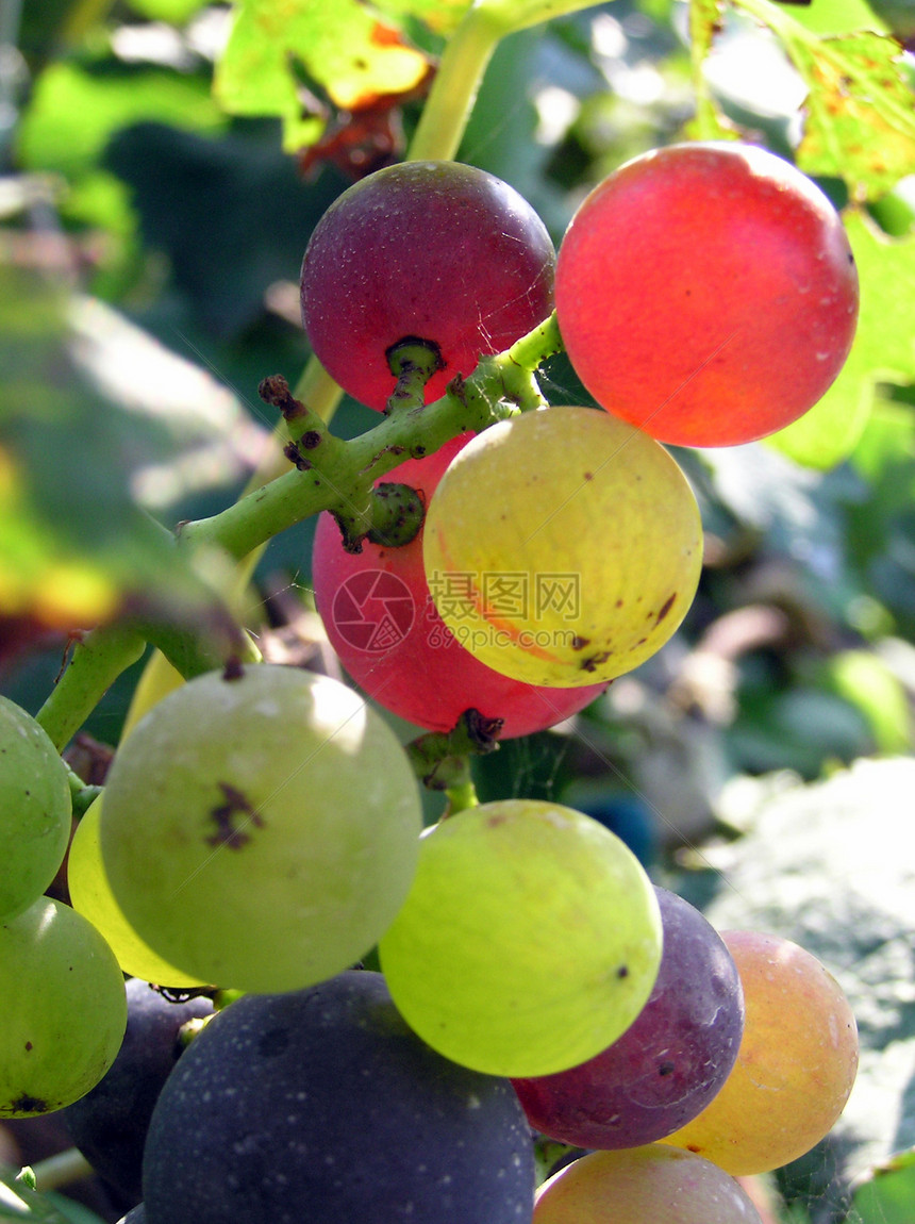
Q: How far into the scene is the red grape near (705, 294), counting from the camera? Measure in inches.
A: 4.0 inches
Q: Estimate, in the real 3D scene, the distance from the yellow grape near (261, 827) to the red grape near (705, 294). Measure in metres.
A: 0.040 metres
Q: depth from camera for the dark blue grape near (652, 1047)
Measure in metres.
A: 0.106 metres
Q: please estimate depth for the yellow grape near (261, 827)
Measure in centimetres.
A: 8.7 centimetres
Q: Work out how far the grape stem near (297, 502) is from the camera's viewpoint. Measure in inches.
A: 4.1 inches
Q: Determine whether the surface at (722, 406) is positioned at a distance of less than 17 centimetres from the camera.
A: yes
